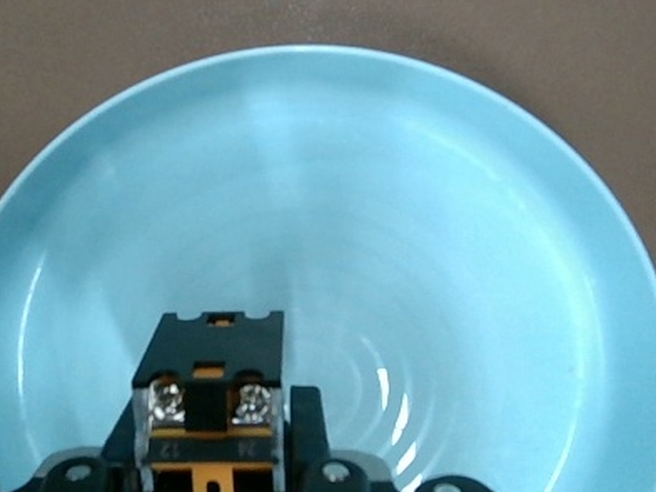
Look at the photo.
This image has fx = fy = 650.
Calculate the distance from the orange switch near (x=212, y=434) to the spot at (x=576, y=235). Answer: 10.4 cm.
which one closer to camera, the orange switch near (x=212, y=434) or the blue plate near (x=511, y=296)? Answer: The orange switch.
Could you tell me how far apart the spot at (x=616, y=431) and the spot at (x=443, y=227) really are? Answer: 7.1 cm.
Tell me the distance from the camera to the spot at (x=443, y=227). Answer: 17.4 cm.
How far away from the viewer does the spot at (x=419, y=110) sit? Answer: 16.1 cm.
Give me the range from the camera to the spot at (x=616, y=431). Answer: 18.2 cm.
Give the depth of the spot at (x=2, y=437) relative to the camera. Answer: 17.1 cm.
